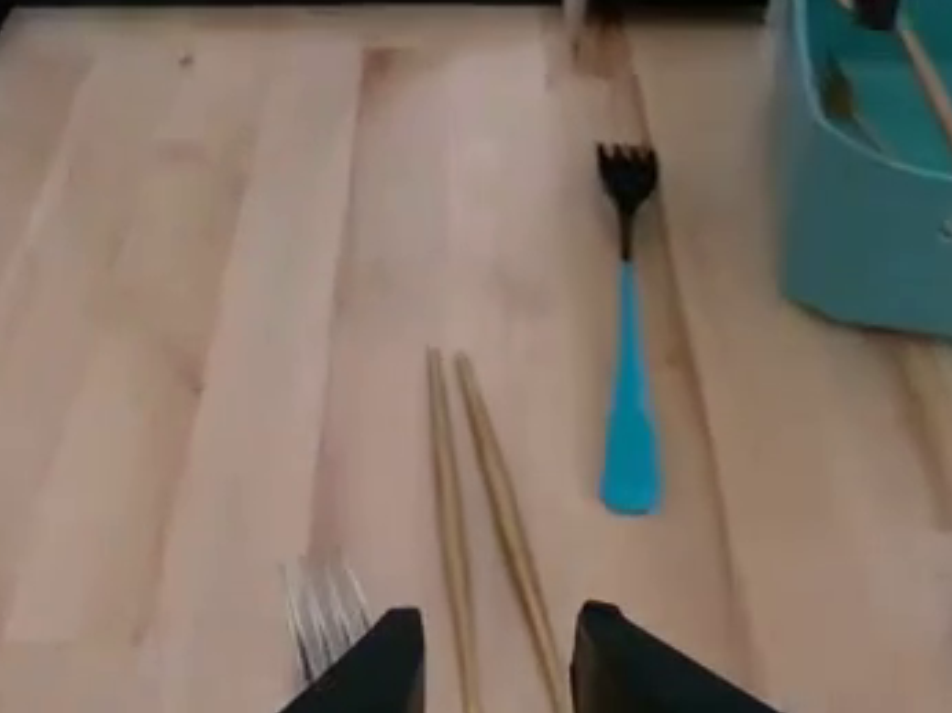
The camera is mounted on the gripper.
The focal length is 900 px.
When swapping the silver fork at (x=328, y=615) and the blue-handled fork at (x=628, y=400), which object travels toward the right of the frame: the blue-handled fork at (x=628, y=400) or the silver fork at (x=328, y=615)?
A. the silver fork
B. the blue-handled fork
A.
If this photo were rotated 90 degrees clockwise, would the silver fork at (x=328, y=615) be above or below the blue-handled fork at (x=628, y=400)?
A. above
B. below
A.
